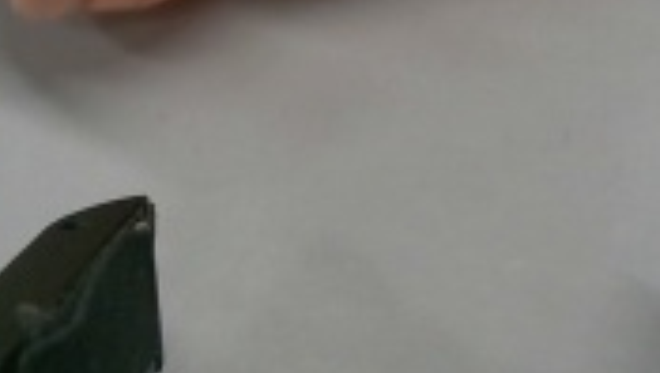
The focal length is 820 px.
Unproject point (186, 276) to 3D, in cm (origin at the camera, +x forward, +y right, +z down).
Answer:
(12.7, -2.2, 1.4)

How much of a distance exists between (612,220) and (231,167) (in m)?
0.061

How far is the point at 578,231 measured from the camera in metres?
0.122

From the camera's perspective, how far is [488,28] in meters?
0.143

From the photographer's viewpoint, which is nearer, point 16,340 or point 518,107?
point 16,340

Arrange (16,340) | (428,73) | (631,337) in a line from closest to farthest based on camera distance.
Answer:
(16,340)
(631,337)
(428,73)

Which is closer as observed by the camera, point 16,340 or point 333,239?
point 16,340

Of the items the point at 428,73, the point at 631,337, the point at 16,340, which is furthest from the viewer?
the point at 428,73

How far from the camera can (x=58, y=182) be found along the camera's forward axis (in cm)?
13.7

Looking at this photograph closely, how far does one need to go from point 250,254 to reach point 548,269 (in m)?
0.045

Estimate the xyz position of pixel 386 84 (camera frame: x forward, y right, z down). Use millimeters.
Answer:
(139, 10, -17)

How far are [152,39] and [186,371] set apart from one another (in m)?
0.062

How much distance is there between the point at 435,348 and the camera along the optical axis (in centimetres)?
11.6

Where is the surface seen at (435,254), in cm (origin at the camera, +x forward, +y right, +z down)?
(12.3, 1.6, 1.0)

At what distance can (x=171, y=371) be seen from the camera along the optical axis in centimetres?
12.0

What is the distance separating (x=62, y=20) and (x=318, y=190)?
0.202ft

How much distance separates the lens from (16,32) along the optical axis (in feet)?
0.506

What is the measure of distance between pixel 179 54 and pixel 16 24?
33mm

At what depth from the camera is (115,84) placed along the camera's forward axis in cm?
14.6

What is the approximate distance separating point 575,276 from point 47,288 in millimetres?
75

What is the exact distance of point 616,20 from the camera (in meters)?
0.141

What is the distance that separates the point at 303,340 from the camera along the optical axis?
119 mm

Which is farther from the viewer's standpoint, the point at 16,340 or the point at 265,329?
the point at 265,329
